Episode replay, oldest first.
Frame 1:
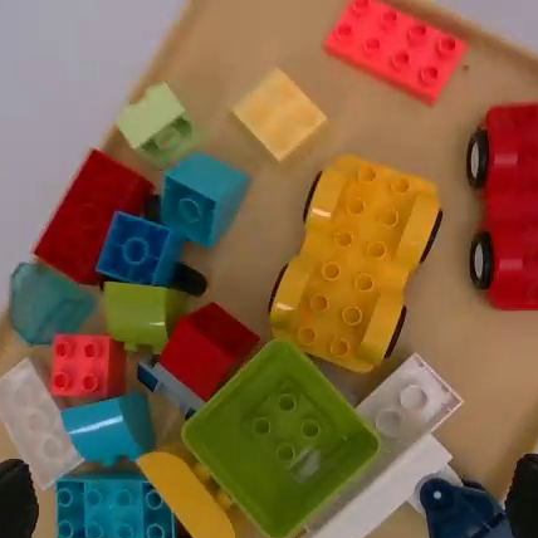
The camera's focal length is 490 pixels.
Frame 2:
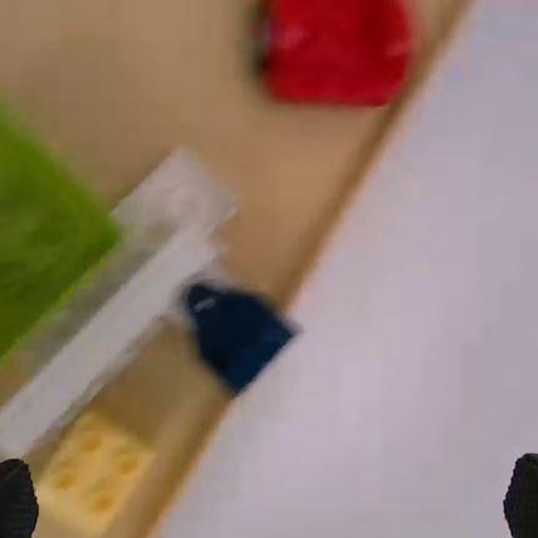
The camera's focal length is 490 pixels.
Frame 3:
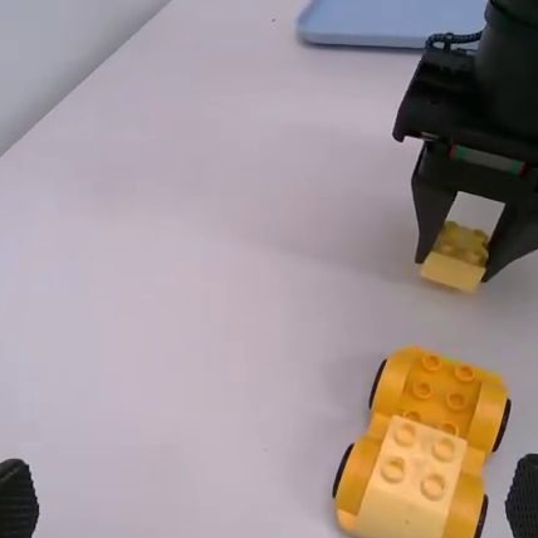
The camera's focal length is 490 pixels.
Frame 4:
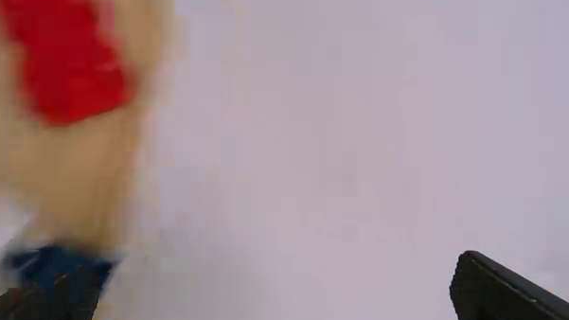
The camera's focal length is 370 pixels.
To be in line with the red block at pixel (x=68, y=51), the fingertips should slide 0.127 m to the left.
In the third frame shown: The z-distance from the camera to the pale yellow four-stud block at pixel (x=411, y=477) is 0.193 m.
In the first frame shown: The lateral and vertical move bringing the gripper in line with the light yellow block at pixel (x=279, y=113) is 0.004 m to the right and 0.052 m up.
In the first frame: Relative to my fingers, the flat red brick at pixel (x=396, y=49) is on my right.
